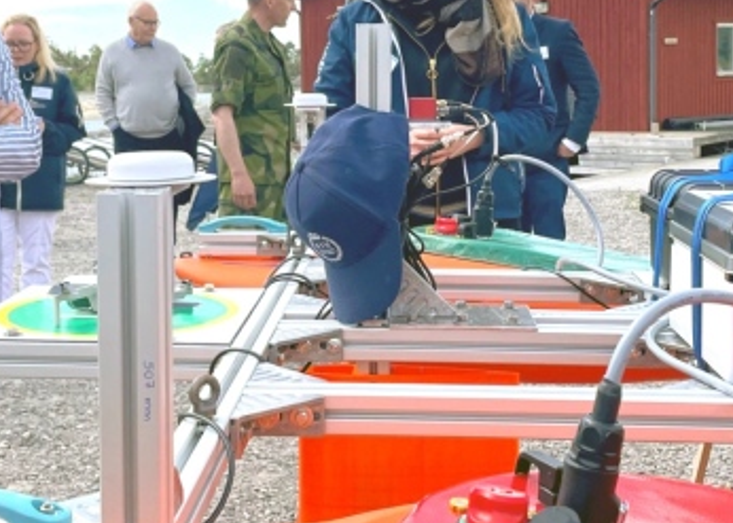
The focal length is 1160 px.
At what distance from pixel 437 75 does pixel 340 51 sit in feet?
0.89

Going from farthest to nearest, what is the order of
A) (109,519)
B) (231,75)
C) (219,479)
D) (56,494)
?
(231,75)
(56,494)
(219,479)
(109,519)

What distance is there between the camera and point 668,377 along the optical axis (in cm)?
290

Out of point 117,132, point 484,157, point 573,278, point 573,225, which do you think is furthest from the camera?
point 573,225

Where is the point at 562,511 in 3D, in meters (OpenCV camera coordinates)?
(0.20, 0.26, 1.22)

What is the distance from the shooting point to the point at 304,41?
2210cm

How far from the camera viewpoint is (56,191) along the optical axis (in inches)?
233

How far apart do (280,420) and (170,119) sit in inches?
216

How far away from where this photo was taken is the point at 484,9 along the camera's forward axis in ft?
9.66

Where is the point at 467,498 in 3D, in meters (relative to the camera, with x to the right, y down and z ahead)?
(0.12, 0.28, 1.42)

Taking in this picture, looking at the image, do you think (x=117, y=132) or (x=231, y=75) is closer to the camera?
(x=231, y=75)

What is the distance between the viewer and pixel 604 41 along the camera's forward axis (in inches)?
774

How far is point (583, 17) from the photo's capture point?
1972 centimetres

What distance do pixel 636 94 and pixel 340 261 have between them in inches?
730

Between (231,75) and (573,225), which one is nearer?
(231,75)

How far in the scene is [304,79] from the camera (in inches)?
864

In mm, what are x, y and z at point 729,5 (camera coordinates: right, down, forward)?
(6640, -4688, 20957)

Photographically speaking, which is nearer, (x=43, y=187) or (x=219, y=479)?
(x=219, y=479)

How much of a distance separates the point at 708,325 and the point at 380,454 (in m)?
0.79

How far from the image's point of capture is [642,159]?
1755 centimetres

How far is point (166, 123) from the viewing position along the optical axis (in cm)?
689

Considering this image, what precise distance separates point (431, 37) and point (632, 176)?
13084 mm

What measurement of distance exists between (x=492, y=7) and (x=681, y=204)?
3.49 feet
